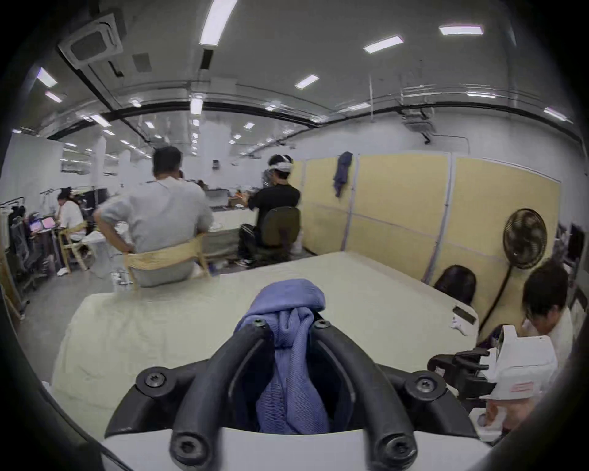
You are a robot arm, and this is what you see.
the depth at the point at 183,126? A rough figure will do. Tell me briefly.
The point at 183,126 sits about 18 ft away.
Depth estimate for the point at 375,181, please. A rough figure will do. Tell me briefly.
Depth: 5 ft.
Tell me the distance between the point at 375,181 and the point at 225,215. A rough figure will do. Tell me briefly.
The distance is about 7 ft.
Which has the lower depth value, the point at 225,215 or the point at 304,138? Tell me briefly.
Closer: the point at 225,215
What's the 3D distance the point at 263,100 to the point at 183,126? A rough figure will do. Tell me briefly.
Around 12 ft, point to point.
